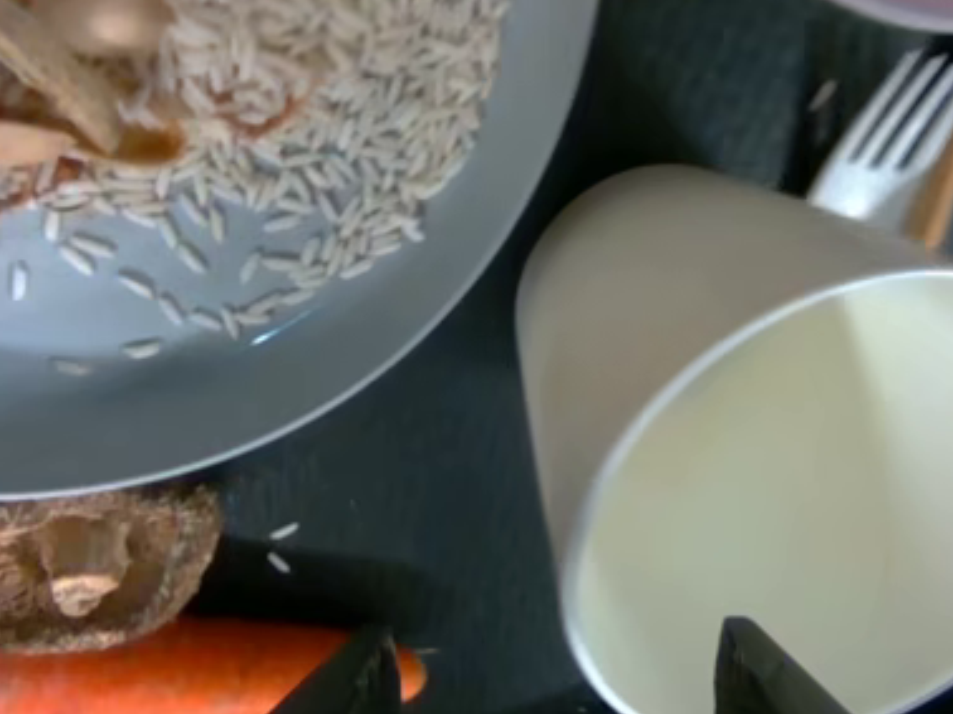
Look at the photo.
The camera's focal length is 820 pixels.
If the wrist turned the camera toward the carrot at (34, 687), would it be turning left or right?
Answer:
left
Would the small white cup at (815, 498) have a bigger row number than the carrot at (34, 687) in an image array where row 0 is the top?
Answer:
no
Answer false or true: in the wrist camera view, the gripper is to the right of the carrot at (34, 687).
Answer:
true
In photo terms, if a rope tied to the small white cup at (815, 498) is pulled rightwards, does the small white cup at (815, 498) move toward the centre or away from the centre?
Answer:
away from the centre
